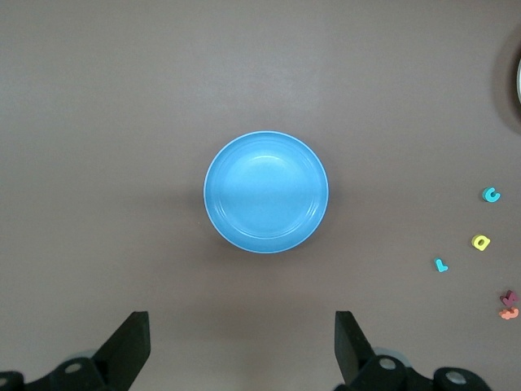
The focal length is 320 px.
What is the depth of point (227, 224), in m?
0.52
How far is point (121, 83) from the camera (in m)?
0.49
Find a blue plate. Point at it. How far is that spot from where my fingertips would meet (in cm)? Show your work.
Where the fingertips would meet: at (243, 318), depth ≈ 16.4 cm
Blue plate: at (266, 191), depth ≈ 52.0 cm
Forward = object depth − fingertip depth = 52.0 − 16.4 = 35.6 cm
Right of the fingertips ≈ 1.6 cm
Down from the fingertips ≈ -7.4 cm
Straight-line distance = √(forward² + right² + down²) = √(35.6² + 1.6² + (-7.4)²) = 36.4 cm
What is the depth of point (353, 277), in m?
0.56
